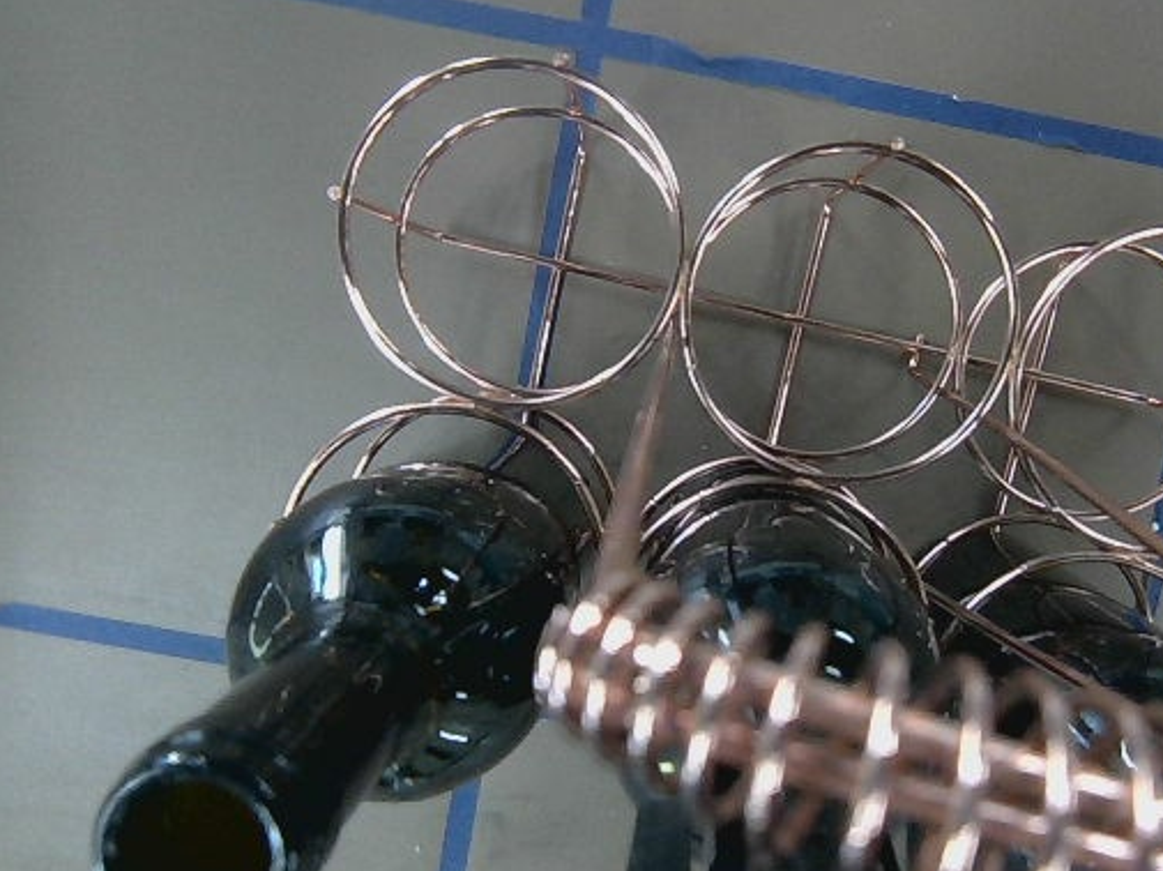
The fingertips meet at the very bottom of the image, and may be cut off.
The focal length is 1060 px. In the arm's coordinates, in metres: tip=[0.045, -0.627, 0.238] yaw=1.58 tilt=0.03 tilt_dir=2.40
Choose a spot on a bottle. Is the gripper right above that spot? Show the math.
Bottle: pixel (394, 604)
Spot straight below the gripper: (799, 865)
Error right in the picture ≈ -0.072 m
Error up in the picture ≈ 0.033 m
Picture right, in the arm's axes = (cos(yaw), sin(yaw)) = (cos(1.58), sin(1.58)) = (-0.009, 1.000)
Picture up, in the arm's axes = (-sin(yaw), cos(yaw)) = (-1.000, -0.009)
Move = error right × picture right + error up × picture up = -0.072 × (-0.009, 1.000) + 0.033 × (-1.000, -0.009) = (-0.032, -0.072) m
Goal = tip + move = (0.045, -0.627) + (-0.032, -0.072) = (0.013, -0.699) m
Length of the move = √((-0.032)² + (-0.072)²) = 0.079 m
Lined up (within 0.02 m)? 0.079 ≥ 0.02, so no
